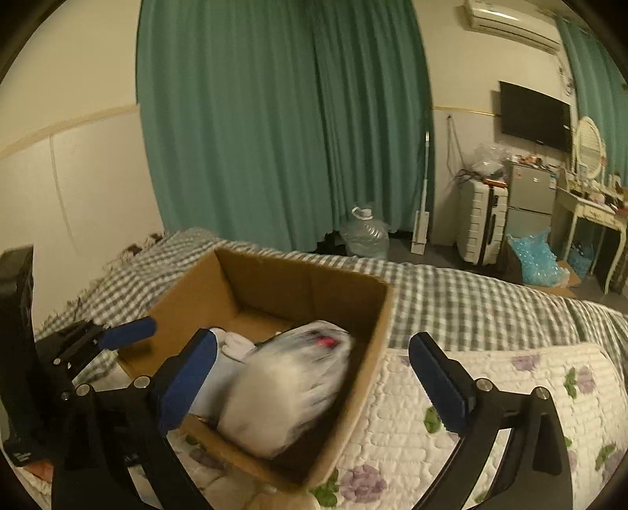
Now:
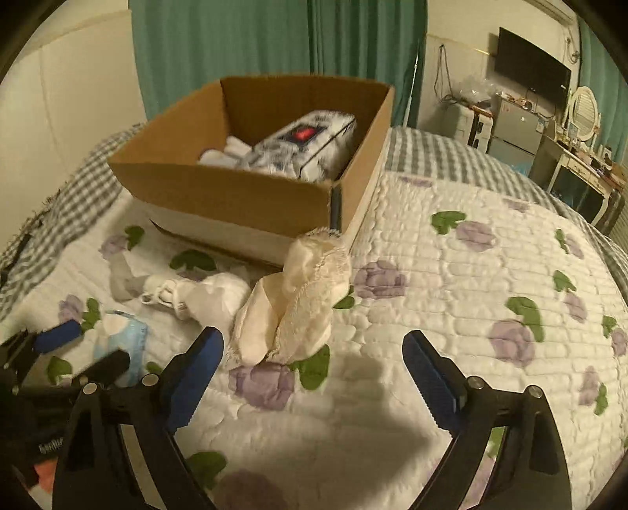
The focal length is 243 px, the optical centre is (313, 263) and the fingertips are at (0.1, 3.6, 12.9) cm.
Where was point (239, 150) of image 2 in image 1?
[239, 352]
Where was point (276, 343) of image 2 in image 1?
out of view
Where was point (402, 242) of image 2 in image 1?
[389, 446]
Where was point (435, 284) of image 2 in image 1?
[412, 486]
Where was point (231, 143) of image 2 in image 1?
[231, 341]
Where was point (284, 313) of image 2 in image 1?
out of view
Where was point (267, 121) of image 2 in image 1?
[268, 297]
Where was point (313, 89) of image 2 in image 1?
[310, 281]
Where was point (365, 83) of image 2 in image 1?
[363, 283]
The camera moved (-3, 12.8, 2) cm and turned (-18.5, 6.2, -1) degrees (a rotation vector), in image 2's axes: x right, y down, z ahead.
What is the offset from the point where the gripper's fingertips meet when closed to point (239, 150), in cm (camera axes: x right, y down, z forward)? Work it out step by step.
In image 1: (239, 352)
Lens distortion: too large to triangulate
Depth ≈ 21.9 cm
Right of the camera ≈ -7.5 cm
Down from the camera ≈ -11.4 cm
Offset = (right, down, depth) − fingertips = (-7.5, -11.4, 21.9) − (0.1, 3.6, 12.9) = (-7.6, -15.0, 9.0) cm
Between the fingers? no
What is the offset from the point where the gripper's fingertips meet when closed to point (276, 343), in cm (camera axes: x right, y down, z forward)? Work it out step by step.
In image 1: out of view, so can't triangulate
Depth ≈ 12.6 cm
Right of the camera ≈ -2.0 cm
Down from the camera ≈ 4.3 cm
Offset = (right, down, depth) − fingertips = (-2.0, 4.3, 12.6) − (0.1, 3.6, 12.9) = (-2.1, 0.7, -0.3) cm
Between the fingers? maybe
